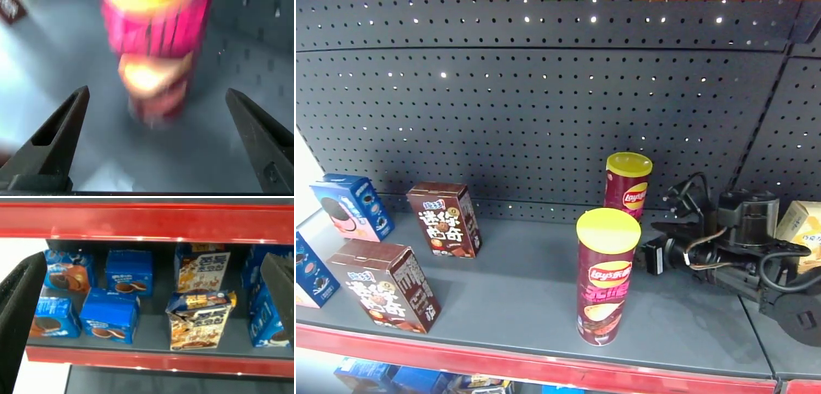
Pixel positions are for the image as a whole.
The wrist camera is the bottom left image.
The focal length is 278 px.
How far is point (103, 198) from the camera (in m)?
0.25
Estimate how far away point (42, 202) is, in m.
0.26
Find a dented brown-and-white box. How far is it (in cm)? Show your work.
Pixel: (201, 318)
Endpoints: (169, 322), (226, 319)
Apparent size = sqrt((226 - 169)^2 + (322 - 319)^2) = 57 px
Actual size: about 10.7 cm
Depth = focal length * actual size / apparent size = 278 * 10.7 / 57 = 52.2 cm
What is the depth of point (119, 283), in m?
0.64
